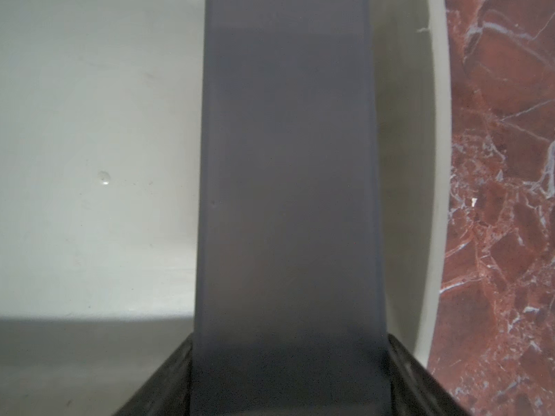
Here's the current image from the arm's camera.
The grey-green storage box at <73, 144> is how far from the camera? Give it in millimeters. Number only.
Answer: 146
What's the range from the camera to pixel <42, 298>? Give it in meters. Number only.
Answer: 0.148
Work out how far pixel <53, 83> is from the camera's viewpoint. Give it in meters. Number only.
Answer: 0.144
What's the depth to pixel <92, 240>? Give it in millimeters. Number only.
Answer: 148
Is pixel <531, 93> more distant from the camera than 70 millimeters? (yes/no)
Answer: yes
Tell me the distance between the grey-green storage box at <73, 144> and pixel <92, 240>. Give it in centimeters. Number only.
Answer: 5.4
